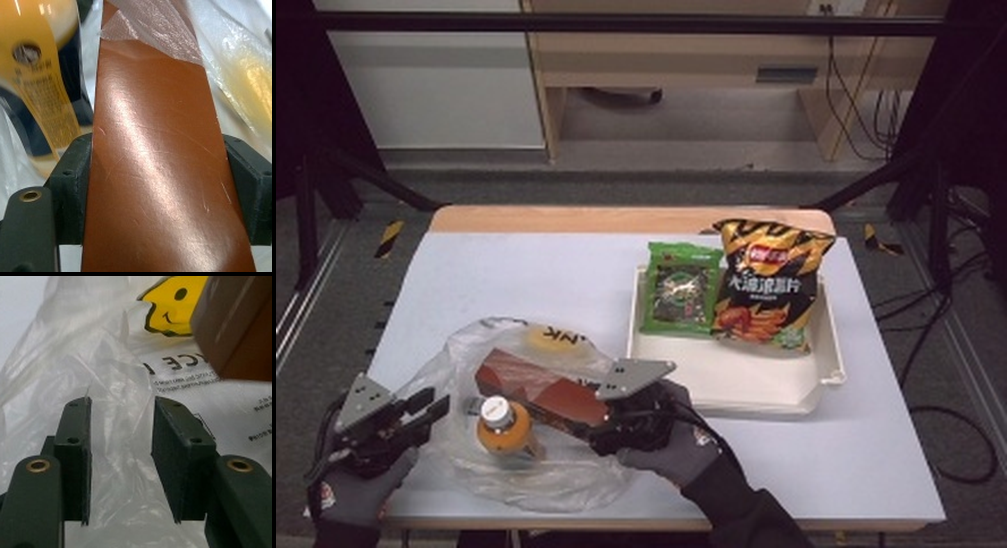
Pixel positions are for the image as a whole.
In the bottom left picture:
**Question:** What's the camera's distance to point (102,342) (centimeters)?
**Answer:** 22.8 cm

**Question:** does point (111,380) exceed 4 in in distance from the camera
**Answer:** yes

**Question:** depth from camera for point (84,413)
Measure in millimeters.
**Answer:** 92 mm

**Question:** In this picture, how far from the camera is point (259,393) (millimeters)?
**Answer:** 222 mm

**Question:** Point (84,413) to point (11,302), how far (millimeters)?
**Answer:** 219 mm

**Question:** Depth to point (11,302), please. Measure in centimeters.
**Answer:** 25.4 cm

